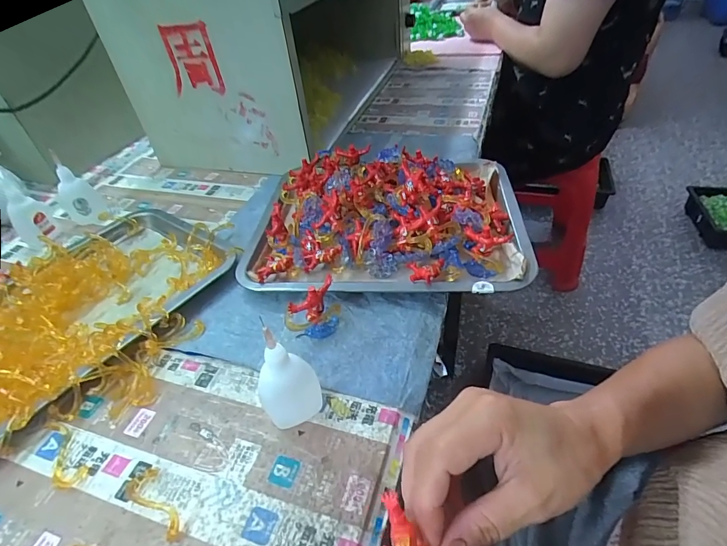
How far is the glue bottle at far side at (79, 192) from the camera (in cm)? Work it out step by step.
Edges: (52, 159), (110, 210)
Real size: about 10.6 cm
Size in pixels = sqrt((110 - 52)^2 + (210 - 159)^2) = 77 px
Focal length: about 400 px
Depth = focal length * real size / size in pixels = 400 * 10.6 / 77 = 55.1 cm
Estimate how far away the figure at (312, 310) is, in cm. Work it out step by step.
Edges: (327, 274), (327, 337)
Real size: about 5.8 cm
Size in pixels = 337 - 274 = 63 px
Depth = focal length * real size / size in pixels = 400 * 5.8 / 63 = 36.8 cm
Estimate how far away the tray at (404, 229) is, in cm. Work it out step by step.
Edges: (237, 265), (538, 268)
Real size: about 35.8 cm
Size in pixels = sqrt((538 - 237)^2 + (268 - 265)^2) = 301 px
Depth = focal length * real size / size in pixels = 400 * 35.8 / 301 = 47.6 cm
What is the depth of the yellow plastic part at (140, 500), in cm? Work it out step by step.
Edges: (143, 471), (175, 542)
Real size: about 5.5 cm
Size in pixels = sqrt((175 - 143)^2 + (542 - 471)^2) = 78 px
Depth = focal length * real size / size in pixels = 400 * 5.5 / 78 = 28.2 cm
